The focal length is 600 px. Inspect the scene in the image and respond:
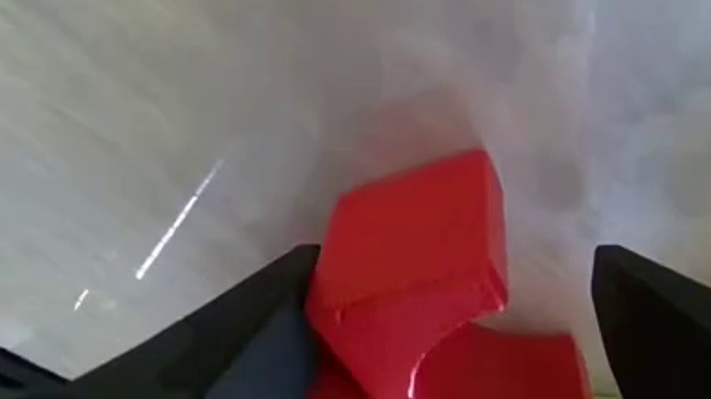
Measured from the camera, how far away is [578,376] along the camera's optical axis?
0.374 feet

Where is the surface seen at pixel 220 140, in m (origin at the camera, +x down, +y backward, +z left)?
(-0.011, -0.108, 0.024)

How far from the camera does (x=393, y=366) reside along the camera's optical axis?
3.45 inches

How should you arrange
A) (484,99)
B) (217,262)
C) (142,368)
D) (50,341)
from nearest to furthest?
(142,368) < (484,99) < (217,262) < (50,341)

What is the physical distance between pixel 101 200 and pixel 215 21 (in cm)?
4.8

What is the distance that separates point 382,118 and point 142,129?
4.3 cm

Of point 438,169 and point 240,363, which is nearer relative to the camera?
point 240,363

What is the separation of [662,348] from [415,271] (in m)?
0.04

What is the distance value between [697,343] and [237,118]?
3.05 inches

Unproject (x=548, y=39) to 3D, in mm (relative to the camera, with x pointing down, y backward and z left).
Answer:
(-24, -86, -29)

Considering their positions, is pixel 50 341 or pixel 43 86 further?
pixel 50 341

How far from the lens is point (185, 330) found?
7.3 cm

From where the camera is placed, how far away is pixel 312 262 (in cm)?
9.4

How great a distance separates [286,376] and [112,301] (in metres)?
0.08

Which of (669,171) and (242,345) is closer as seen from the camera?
(242,345)

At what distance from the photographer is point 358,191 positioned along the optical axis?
107 mm

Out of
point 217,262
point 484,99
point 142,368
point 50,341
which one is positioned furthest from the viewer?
point 50,341

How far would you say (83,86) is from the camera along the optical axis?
4.17 inches

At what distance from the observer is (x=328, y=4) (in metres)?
0.09

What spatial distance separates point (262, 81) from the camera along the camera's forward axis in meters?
0.10

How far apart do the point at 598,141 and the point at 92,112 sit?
0.09m

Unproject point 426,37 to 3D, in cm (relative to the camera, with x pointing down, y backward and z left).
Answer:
(-2.5, -8.9, -1.1)

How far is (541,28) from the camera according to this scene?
3.36 inches
